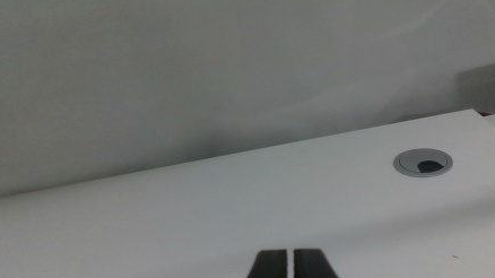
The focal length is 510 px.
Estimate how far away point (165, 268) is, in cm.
42.7
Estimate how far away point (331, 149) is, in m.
0.576
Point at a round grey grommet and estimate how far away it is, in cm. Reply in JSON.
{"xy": [420, 162], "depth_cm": 52.2}
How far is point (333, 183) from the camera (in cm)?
50.9
